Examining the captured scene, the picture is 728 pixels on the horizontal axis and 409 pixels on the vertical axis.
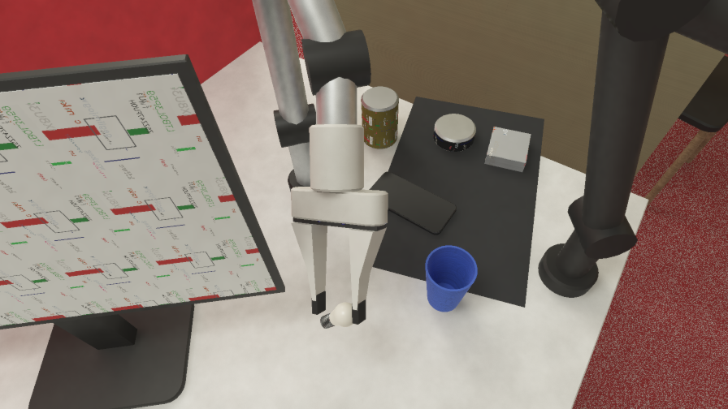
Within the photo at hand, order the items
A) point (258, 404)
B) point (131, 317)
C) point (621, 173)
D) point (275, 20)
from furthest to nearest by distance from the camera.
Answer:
1. point (131, 317)
2. point (258, 404)
3. point (275, 20)
4. point (621, 173)

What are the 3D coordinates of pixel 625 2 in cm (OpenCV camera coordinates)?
(17.9, -13.8, 29.2)

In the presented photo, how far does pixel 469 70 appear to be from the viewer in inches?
48.85

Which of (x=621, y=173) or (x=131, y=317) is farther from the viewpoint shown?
(x=131, y=317)

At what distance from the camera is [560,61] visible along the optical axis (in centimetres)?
106.7

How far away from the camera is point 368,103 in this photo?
0.818 m

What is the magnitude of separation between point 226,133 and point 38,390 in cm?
56.1

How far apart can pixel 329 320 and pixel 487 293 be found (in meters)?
0.298

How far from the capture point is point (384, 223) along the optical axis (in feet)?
1.560

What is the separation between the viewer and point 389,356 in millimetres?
641

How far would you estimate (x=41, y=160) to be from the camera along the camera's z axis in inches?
12.83

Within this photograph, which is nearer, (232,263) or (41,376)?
(232,263)

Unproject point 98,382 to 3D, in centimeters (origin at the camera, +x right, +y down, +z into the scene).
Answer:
(-38.8, 26.1, 62.4)

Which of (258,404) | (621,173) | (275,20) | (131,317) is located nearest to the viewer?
(621,173)

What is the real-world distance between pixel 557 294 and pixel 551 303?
18 millimetres

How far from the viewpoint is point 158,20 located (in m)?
0.884

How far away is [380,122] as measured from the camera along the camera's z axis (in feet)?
2.728

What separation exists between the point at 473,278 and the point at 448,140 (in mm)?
347

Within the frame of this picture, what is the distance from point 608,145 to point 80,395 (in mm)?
759

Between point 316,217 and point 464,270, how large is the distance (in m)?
0.270

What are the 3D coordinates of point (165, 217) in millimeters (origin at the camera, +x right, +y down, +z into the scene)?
(-187, 13, 401)

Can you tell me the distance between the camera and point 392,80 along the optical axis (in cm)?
144.7
